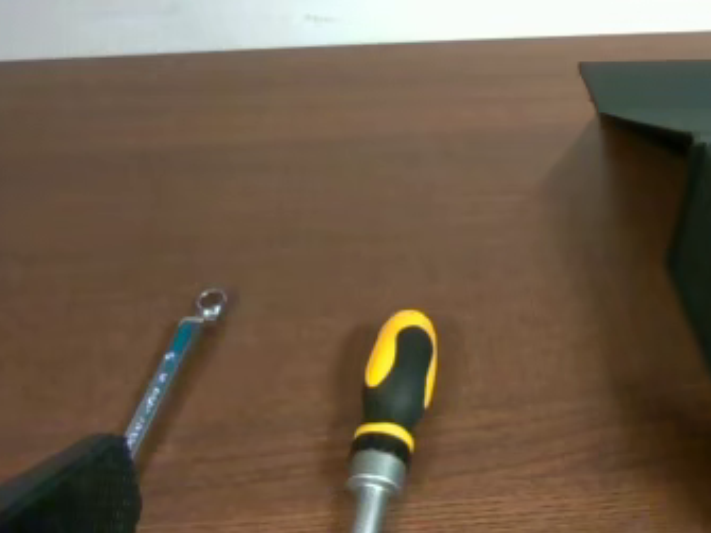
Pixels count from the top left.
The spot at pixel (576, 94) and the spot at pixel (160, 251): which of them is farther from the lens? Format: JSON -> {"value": "spot at pixel (576, 94)"}
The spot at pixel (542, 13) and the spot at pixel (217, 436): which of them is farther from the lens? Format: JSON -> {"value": "spot at pixel (542, 13)"}
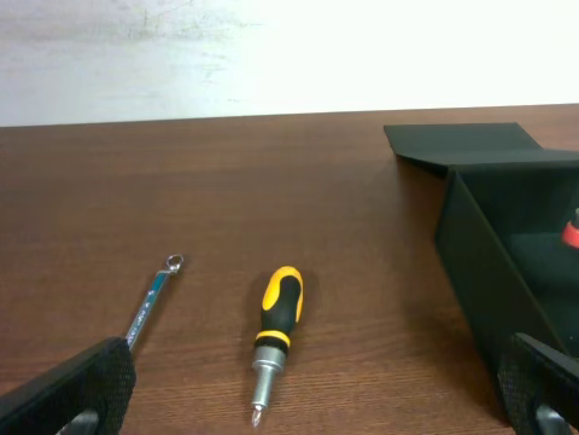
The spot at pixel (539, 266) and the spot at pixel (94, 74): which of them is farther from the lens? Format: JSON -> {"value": "spot at pixel (94, 74)"}
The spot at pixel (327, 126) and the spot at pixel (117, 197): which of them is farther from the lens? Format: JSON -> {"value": "spot at pixel (327, 126)"}
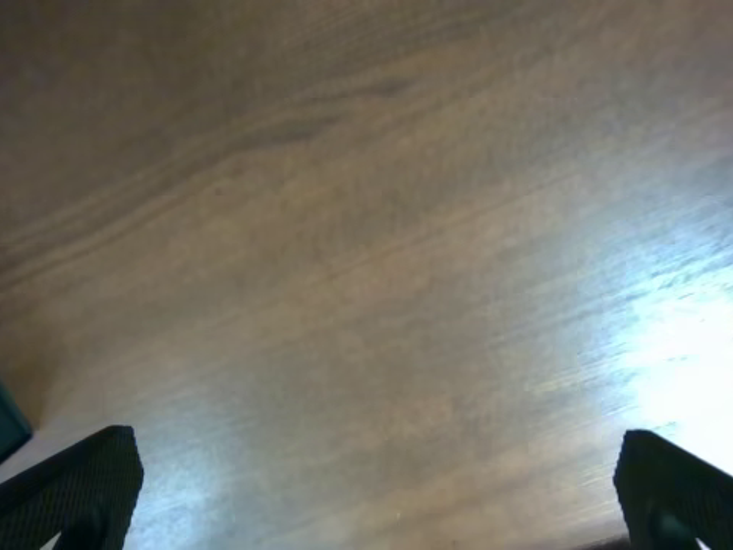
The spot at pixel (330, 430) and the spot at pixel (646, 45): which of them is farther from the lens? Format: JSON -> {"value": "spot at pixel (330, 430)"}
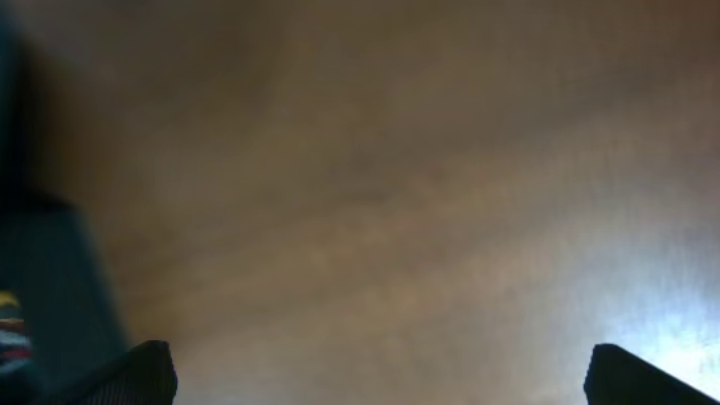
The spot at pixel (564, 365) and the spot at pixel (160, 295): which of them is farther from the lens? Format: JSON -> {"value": "spot at pixel (160, 295)"}
